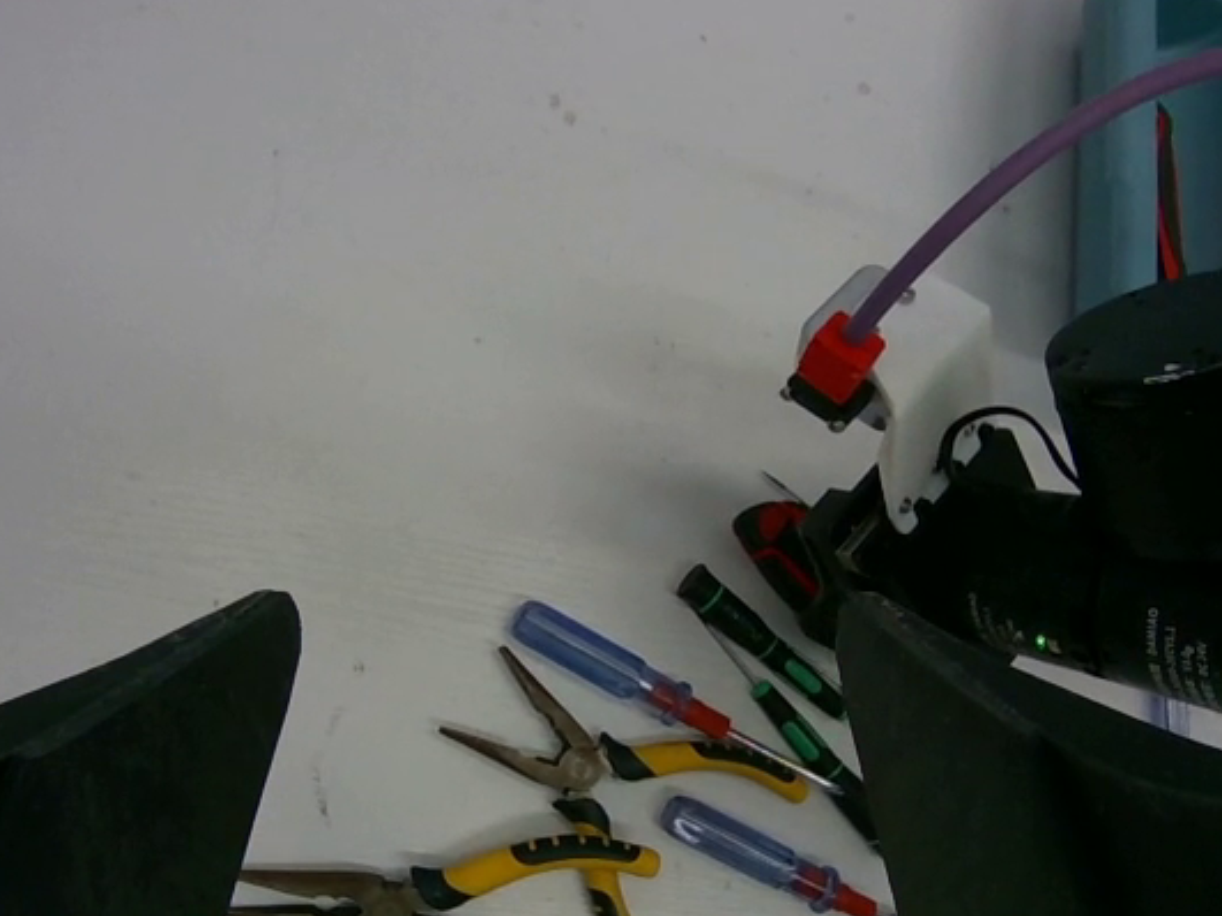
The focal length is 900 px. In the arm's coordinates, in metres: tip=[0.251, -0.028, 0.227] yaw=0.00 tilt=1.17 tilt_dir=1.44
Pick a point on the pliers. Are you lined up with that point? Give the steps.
Pliers: pixel (376, 907)
Going straight down, the gripper lands at: (428, 695)
Error right in the image ≈ -0.017 m
Error up in the image ≈ -0.079 m
Image right, in the arm's axes = (cos(yaw), sin(yaw)) = (cos(0.00), sin(0.00)) = (1.000, 0.000)
Image up, in the arm's axes = (-sin(yaw), cos(yaw)) = (0.000, 1.000)
Move = error right · image right + error up · image up = -0.017 · (1.000, 0.000) + (-0.079) · (0.000, 1.000) = (-0.017, -0.079) m
New position = tip + move = (0.251, -0.028) + (-0.017, -0.079) = (0.234, -0.107) m
Length of the move = √((-0.017)² + (-0.079)²) = 0.081 m
Lined up (within 0.02 m)? 0.081 ≥ 0.02, so no
